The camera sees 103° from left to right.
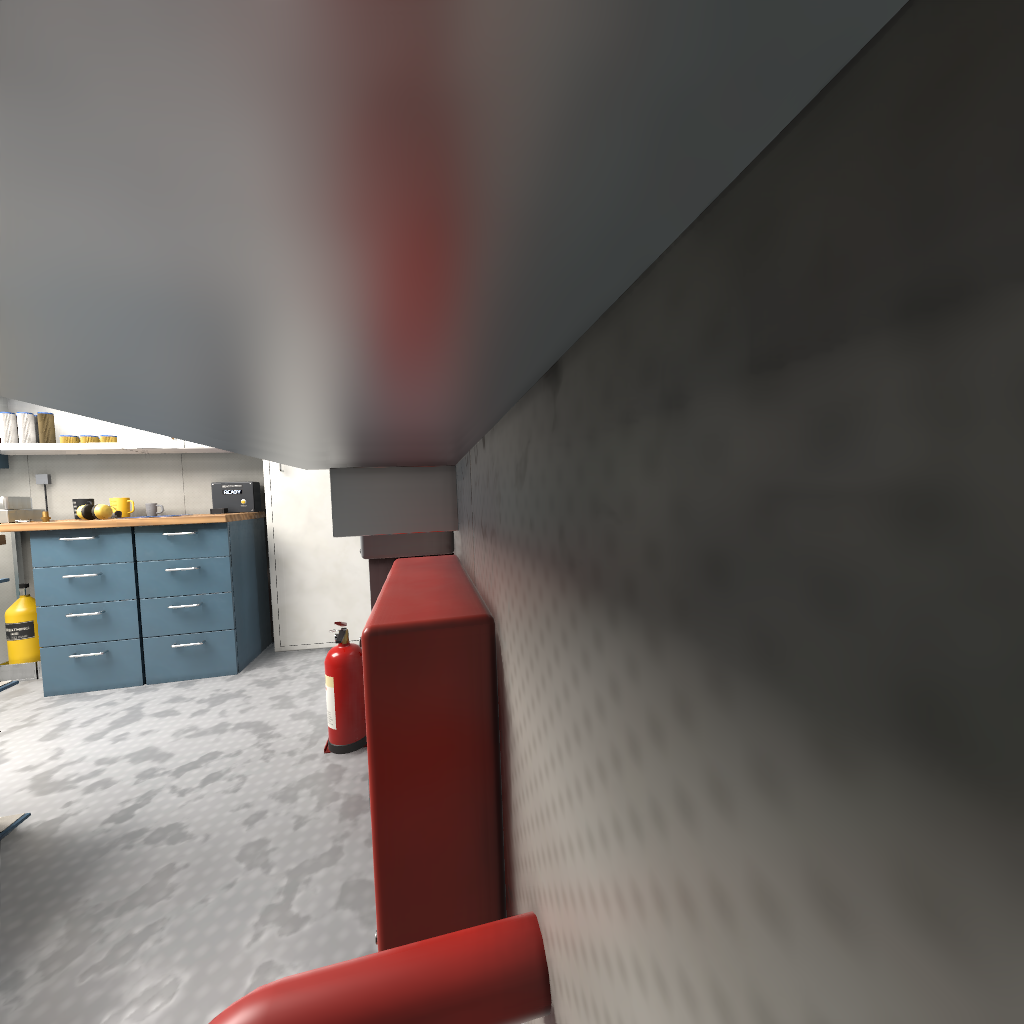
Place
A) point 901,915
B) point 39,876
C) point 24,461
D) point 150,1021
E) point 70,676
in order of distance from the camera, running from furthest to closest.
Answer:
point 24,461, point 70,676, point 39,876, point 150,1021, point 901,915

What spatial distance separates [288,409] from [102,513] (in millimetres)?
2784

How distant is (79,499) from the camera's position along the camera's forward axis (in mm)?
2349

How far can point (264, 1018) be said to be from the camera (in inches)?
7.22

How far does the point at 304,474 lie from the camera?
2.519 metres

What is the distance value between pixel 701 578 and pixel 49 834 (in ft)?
6.634

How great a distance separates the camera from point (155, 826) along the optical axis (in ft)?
3.952

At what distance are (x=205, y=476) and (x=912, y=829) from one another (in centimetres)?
332.6

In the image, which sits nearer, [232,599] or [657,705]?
[657,705]

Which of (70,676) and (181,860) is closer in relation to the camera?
(181,860)

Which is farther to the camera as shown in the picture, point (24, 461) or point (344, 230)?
point (24, 461)

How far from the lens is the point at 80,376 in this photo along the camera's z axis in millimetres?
144

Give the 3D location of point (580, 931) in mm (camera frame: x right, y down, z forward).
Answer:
(26, 160, 153)

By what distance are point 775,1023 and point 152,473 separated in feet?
11.336

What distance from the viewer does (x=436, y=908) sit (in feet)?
1.006

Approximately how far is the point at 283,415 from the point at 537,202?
0.201 m

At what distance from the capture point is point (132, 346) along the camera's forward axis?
0.391 ft

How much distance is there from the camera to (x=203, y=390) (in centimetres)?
16.7

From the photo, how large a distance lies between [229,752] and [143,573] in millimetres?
1212

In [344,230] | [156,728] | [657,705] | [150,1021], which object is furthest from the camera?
[156,728]

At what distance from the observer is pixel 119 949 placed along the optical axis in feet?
2.860

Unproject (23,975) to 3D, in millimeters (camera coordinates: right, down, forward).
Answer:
(-1006, 955, 829)

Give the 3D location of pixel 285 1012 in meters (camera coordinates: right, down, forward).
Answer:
(-0.104, 0.230, 0.185)
